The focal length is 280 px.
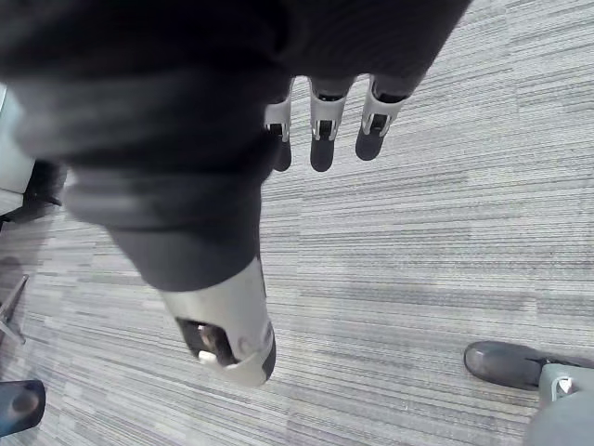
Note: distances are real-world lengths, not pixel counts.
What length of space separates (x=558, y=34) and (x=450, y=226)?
0.445 meters

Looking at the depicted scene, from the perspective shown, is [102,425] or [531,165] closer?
[531,165]

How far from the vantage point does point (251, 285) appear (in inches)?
2.92

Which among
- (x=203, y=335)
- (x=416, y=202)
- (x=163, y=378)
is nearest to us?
(x=203, y=335)

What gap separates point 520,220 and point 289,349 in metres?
0.528

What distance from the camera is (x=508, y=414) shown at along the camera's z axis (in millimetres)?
438

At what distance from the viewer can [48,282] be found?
1.535 meters

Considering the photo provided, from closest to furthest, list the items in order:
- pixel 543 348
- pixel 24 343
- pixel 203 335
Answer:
pixel 203 335, pixel 543 348, pixel 24 343

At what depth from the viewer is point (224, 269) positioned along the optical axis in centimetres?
6.6

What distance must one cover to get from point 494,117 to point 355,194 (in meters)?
0.310

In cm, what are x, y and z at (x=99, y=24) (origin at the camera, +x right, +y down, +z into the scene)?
(-2.5, -2.7, 3.6)

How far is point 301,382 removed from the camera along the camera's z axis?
615 millimetres

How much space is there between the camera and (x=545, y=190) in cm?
49.4

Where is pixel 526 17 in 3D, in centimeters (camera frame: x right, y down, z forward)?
(50.7, -46.2, 58.7)

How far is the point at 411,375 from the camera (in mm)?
516

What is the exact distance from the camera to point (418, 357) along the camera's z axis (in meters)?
0.519

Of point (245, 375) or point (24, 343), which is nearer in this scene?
point (245, 375)

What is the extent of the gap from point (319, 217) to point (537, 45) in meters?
0.572

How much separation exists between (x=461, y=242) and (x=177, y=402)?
827 mm

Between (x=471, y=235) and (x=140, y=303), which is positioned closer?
(x=471, y=235)

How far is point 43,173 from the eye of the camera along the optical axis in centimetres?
135.0

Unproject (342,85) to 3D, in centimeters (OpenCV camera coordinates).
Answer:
(2.0, -5.7, 10.8)

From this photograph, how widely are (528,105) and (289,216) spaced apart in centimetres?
55.4
